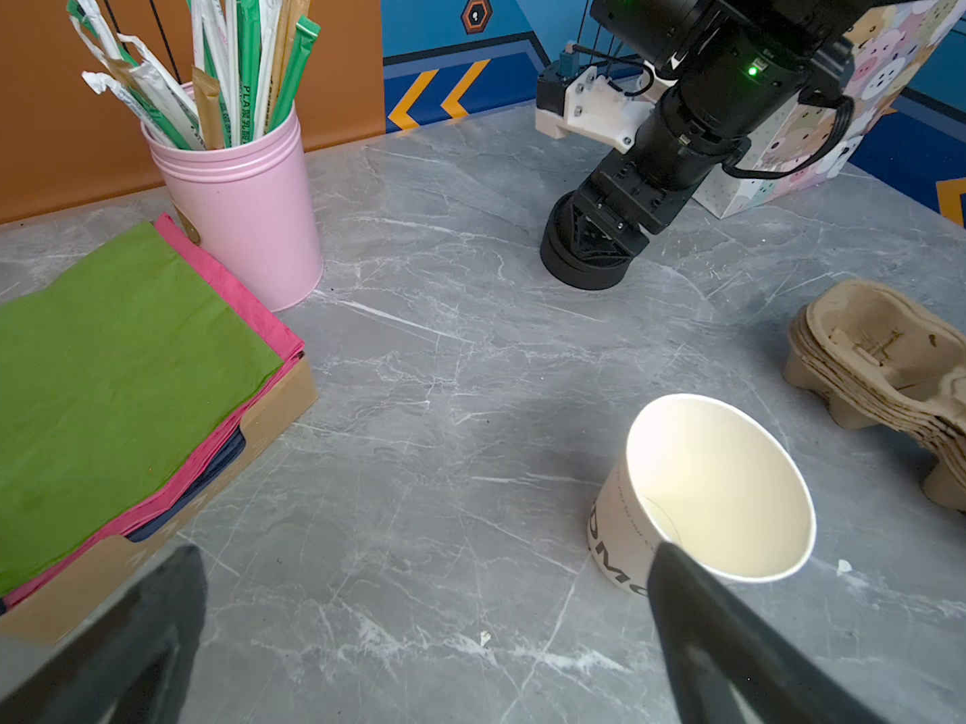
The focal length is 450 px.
[request] How far does the camera sit from the white paper cup?
A) 28 centimetres B) 55 centimetres C) 15 centimetres
[reply] A
[request] Quick one: lateral offset from the jaws to the white paper cup?
A) left: 18 centimetres B) right: 18 centimetres
[reply] B
[request] In tool terms, how much left/right and up/down until the tool tip points at the cardboard tray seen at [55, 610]?
A) left: 21 centimetres / up: 17 centimetres B) right: 21 centimetres / down: 17 centimetres C) left: 21 centimetres / down: 17 centimetres D) right: 21 centimetres / up: 17 centimetres
[reply] C
[request] How far ahead of your fingertips is the cardboard tray, counting only the way the gripper faces?
A) 10 centimetres B) 20 centimetres
[reply] A
